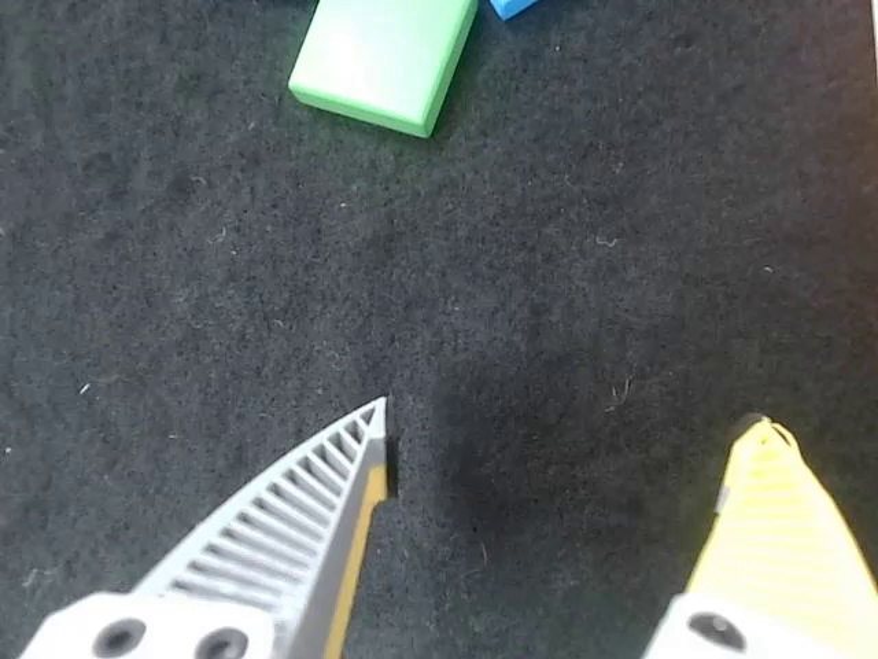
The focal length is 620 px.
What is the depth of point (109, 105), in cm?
16.6
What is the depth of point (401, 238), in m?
0.145
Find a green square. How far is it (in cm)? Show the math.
Position in the image: (386, 55)
Opposite edges: (308, 27), (454, 71)
Span in pixels = sqrt((454 - 308)^2 + (71 - 27)^2) = 152 px
True span: about 3.6 cm
Depth = focal length * true span / span in pixels = 620 * 3.6 / 152 = 14.7 cm
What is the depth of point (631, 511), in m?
0.129
